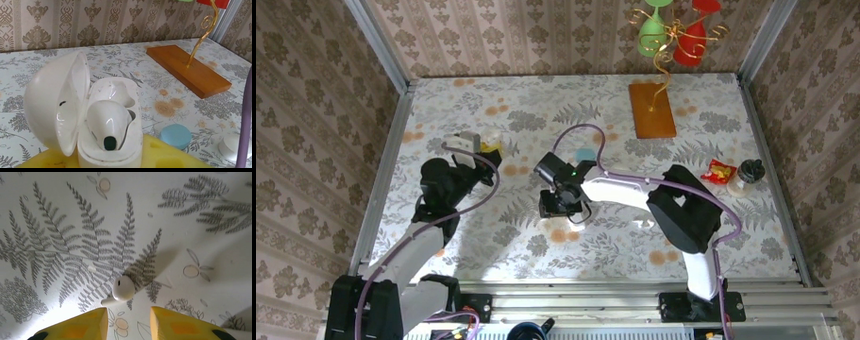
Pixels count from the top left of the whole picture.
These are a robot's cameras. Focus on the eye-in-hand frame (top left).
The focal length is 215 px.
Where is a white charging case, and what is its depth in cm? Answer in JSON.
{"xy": [110, 158], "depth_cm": 5.8}
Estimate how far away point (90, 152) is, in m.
0.060
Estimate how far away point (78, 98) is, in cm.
7.7
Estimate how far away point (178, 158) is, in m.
0.069
